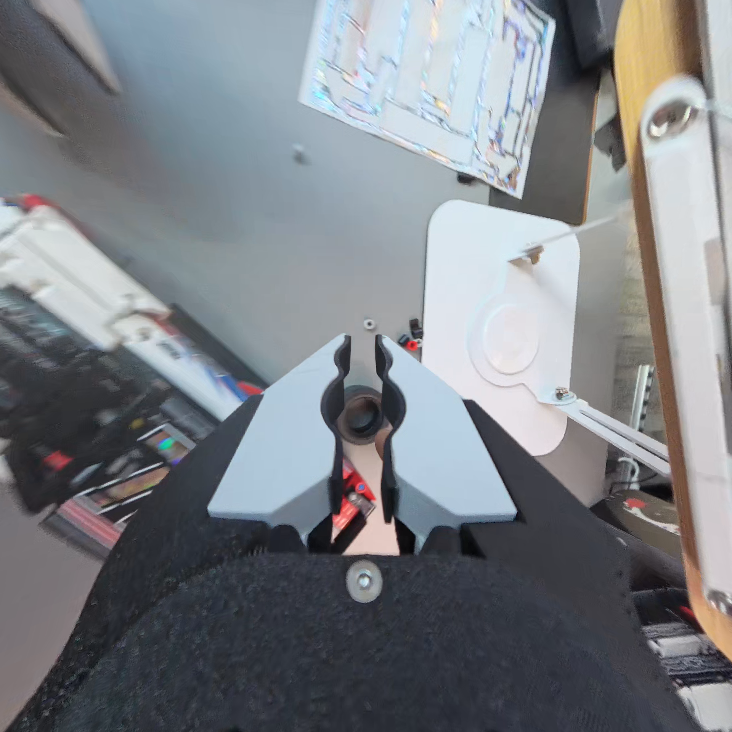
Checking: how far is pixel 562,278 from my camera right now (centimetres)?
Somewhere near 29.6 centimetres.

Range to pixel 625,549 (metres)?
I'd estimate 0.289 metres.

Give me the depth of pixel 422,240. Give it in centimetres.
25.3 centimetres from the camera.

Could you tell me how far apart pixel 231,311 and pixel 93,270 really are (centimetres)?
Estimated: 7.4 centimetres.

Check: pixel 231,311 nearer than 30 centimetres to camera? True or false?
true

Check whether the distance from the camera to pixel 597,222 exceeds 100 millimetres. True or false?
true

